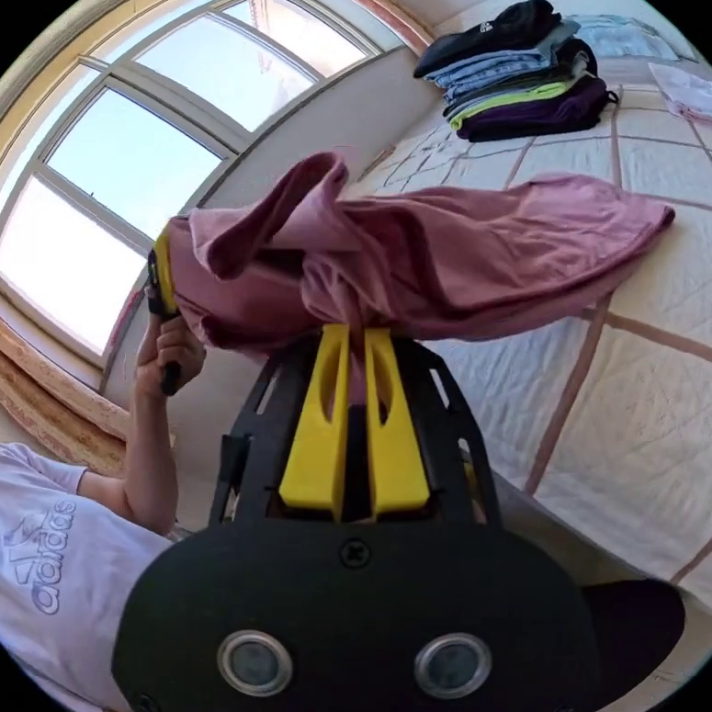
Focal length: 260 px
Operator: Where along the depth axis is the surface at x=323, y=479, counting from the camera? (in cm) Digits only.
Robot: 6.4
Operator: Where along the depth axis is the surface at x=238, y=164, counting from the camera? (in cm) Digits only.
Robot: 93.3
Operator: Where along the depth axis is the surface at x=545, y=480, counting from the camera? (in cm) Digits only.
Robot: 18.0
Operator: Where along the depth axis is the surface at x=484, y=424, counting from the camera? (in cm) Digits only.
Robot: 22.5
Operator: Where along the depth axis is the surface at x=486, y=422, counting from the camera? (in cm) Digits only.
Robot: 22.4
Operator: Where along the depth axis is the surface at x=378, y=157, counting from the camera? (in cm) Digits only.
Robot: 110.2
